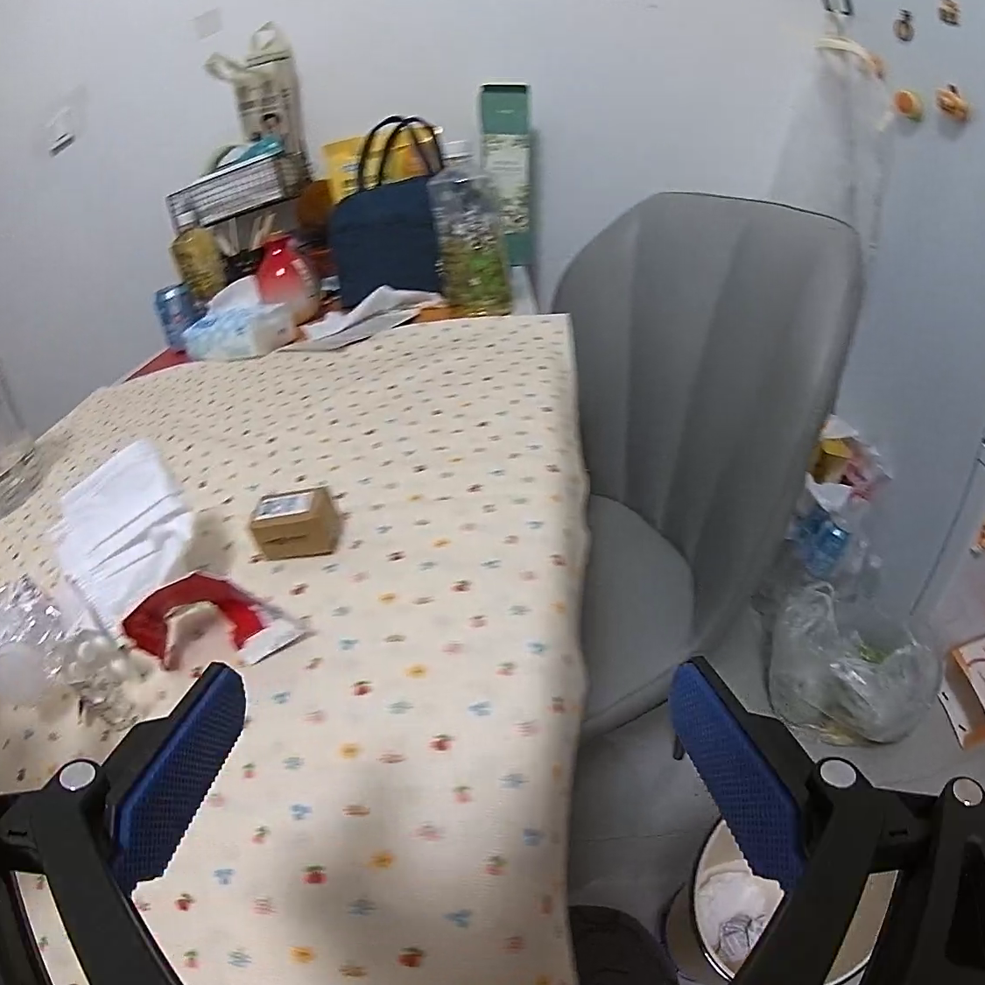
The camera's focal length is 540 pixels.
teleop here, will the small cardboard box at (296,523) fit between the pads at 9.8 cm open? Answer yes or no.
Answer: yes
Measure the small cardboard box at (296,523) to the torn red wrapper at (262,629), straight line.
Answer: 7 cm
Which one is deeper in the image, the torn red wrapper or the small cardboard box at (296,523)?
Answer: the small cardboard box
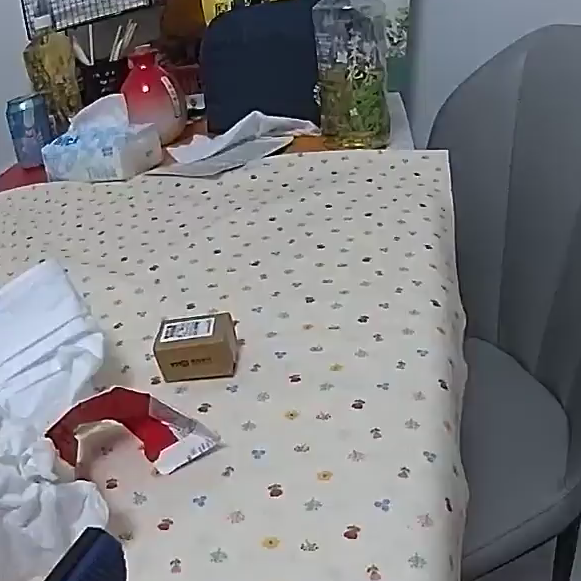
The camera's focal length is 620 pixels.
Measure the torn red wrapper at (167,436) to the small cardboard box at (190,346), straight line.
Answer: 6 cm
